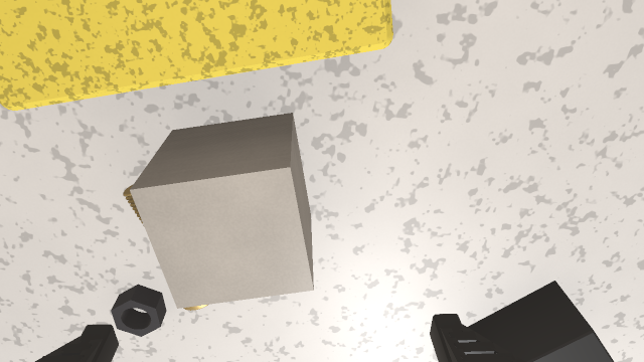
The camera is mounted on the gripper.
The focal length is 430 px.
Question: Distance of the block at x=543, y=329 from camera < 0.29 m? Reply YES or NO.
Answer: YES.

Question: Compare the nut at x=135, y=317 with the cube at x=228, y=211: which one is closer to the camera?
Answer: The cube.

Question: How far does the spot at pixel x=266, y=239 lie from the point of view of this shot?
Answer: 0.130 m.

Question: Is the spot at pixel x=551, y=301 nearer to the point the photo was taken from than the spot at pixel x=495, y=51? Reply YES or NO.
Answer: NO.

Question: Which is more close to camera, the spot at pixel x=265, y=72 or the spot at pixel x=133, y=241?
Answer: The spot at pixel x=265, y=72.

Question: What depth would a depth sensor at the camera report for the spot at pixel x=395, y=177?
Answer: 0.173 m.

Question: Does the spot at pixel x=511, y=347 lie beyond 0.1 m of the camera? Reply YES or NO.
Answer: YES.

